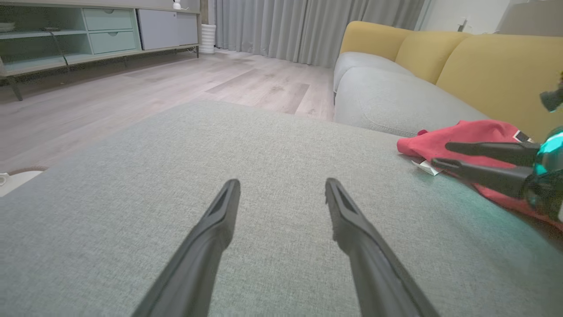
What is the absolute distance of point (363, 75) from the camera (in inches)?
44.90

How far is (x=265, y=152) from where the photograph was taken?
29.5 cm

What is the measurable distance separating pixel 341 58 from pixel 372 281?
2487 mm

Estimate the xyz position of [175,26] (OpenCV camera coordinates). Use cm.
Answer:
(-108.1, -144.1, 211.6)

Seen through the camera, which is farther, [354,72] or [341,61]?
[341,61]

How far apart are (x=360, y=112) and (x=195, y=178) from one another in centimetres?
59.6

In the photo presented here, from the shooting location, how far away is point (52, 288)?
14.5 cm

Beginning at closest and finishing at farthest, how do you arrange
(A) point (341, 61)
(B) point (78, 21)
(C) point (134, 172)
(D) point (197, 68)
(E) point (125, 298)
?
(E) point (125, 298) < (C) point (134, 172) < (B) point (78, 21) < (A) point (341, 61) < (D) point (197, 68)

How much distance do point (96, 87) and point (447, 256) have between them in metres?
1.97

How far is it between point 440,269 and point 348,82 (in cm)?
116.3

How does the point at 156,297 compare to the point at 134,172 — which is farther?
the point at 134,172

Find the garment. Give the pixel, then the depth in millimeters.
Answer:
(466, 132), 276 millimeters

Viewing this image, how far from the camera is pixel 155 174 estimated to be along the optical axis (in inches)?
9.48

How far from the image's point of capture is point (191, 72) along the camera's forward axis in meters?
2.05

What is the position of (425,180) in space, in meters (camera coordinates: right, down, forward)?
(0.190, 0.016, 0.281)

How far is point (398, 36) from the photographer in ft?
7.44

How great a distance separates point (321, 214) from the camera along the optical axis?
0.21 meters

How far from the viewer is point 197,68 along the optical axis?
2.23 meters
